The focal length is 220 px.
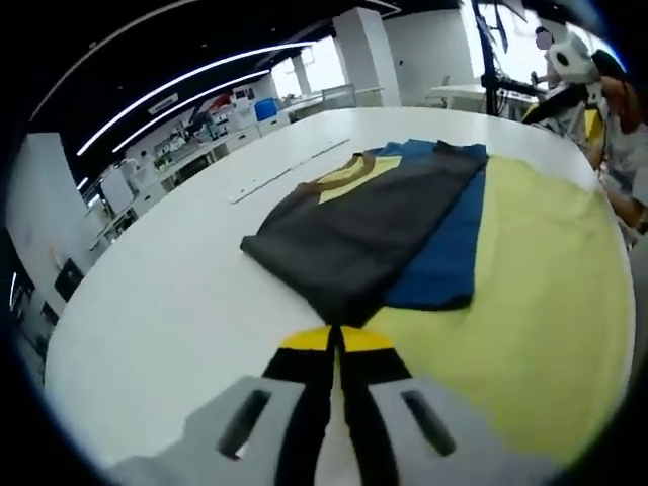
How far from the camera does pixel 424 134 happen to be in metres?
0.393

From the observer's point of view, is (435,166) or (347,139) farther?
(347,139)

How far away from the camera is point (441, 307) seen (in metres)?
0.122

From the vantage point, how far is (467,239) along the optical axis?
157 mm

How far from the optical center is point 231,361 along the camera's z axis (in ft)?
0.418

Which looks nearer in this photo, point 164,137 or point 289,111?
point 289,111

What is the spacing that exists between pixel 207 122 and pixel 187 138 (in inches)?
27.65

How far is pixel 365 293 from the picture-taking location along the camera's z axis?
13.5 centimetres

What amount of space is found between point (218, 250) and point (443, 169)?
307 millimetres

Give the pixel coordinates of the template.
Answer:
(516, 324)

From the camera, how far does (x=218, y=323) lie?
0.158 metres

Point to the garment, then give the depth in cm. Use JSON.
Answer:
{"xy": [370, 228], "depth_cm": 19.2}

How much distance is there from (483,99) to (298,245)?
2.187 m

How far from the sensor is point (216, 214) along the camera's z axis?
0.338 metres

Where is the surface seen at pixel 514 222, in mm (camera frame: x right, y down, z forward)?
(179, -16, 154)

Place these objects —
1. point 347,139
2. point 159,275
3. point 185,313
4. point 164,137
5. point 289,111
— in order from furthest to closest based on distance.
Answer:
point 164,137, point 289,111, point 347,139, point 159,275, point 185,313

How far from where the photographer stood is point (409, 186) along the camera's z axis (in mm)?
230

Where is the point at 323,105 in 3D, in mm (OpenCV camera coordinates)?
(-129, -1747, 2420)

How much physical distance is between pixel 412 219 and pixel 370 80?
454.7 centimetres
